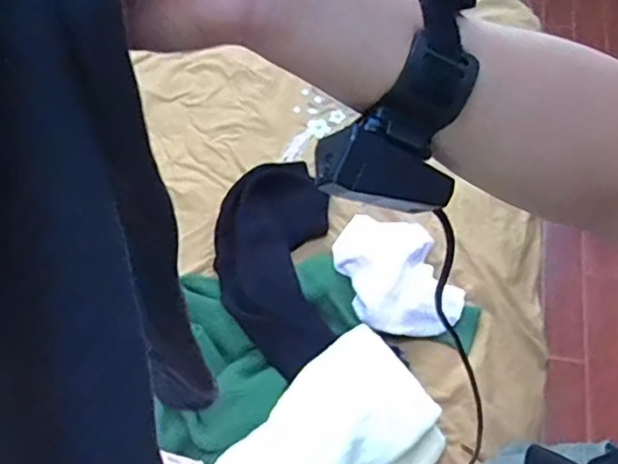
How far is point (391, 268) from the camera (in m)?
1.030
